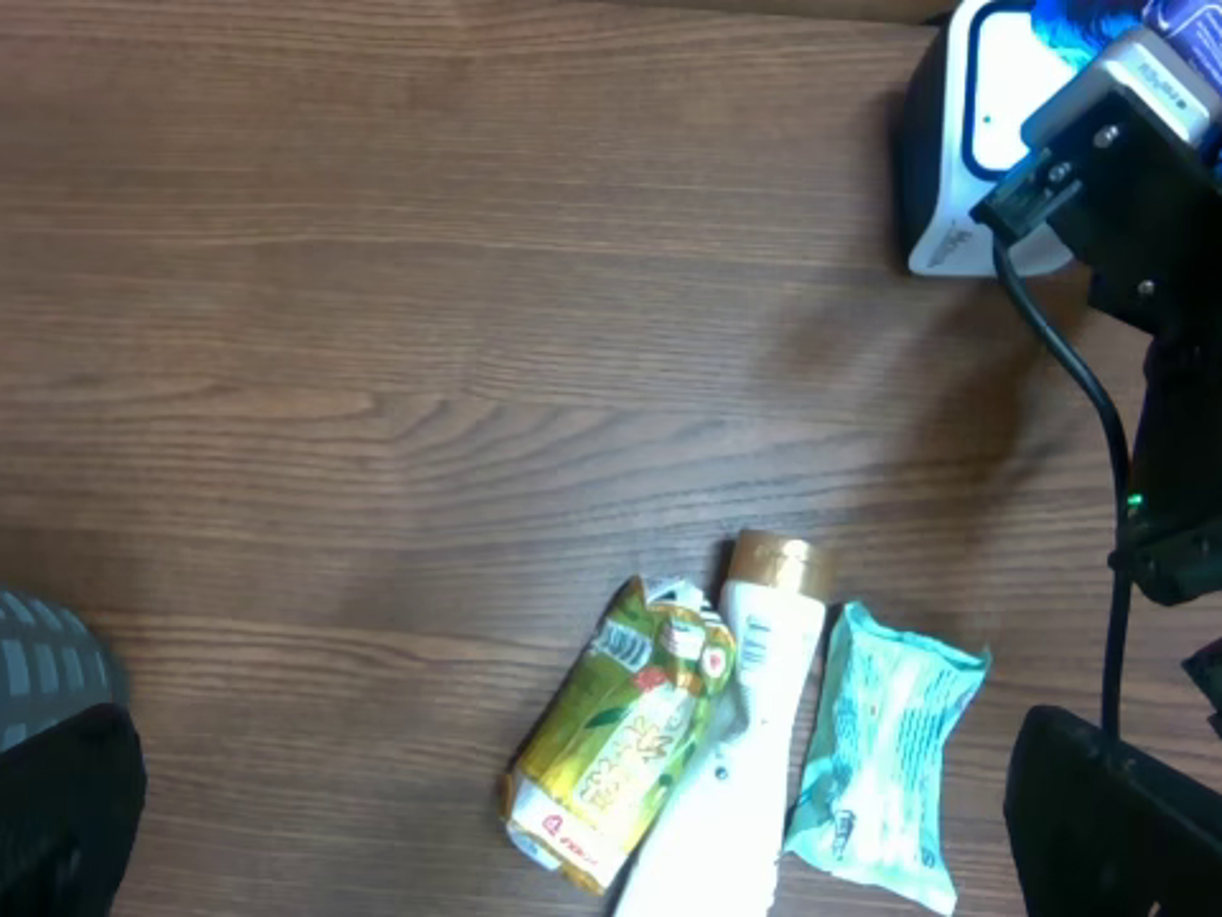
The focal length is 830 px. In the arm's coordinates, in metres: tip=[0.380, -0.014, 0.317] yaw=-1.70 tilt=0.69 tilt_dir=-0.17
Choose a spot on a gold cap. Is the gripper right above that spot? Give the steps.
Gold cap: at (780, 561)
Going straight down, the gripper lands at: (534, 681)
Gap right in the image ≈ 0.110 m
Gap up in the image ≈ 0.055 m
Image right, in the arm's axes = (cos(yaw), sin(yaw)) = (cos(-1.70), sin(-1.70)) = (-0.129, -0.992)
Image up, in the arm's axes = (-sin(yaw), cos(yaw)) = (0.992, -0.129)
Move = gap right × image right + gap up × image up = 0.110 × (-0.129, -0.992) + 0.055 × (0.992, -0.129) = (0.040, -0.116) m
New position = tip + move = (0.380, -0.014) + (0.040, -0.116) = (0.420, -0.130) m
Length of the move = √(0.040² + (-0.116)²) = 0.123 m
Lined up (within 0.02 m)? 0.123 ≥ 0.02, so no
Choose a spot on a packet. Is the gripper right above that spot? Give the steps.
Packet: at (599, 765)
Going straight down, the gripper lands at: (534, 681)
Gap right in the image ≈ 0.028 m
Gap up in the image ≈ -0.034 m
Image right, in the arm's axes = (cos(yaw), sin(yaw)) = (cos(-1.70), sin(-1.70)) = (-0.129, -0.992)
Image up, in the arm's axes = (-sin(yaw), cos(yaw)) = (0.992, -0.129)
Move = gap right × image right + gap up × image up = 0.028 × (-0.129, -0.992) + (-0.034) × (0.992, -0.129) = (-0.037, -0.023) m
New position = tip + move = (0.380, -0.014) + (-0.037, -0.023) = (0.343, -0.037) m
Length of the move = √((-0.037)² + (-0.023)²) = 0.044 m
Lined up (within 0.02 m)? 0.044 ≥ 0.02, so no
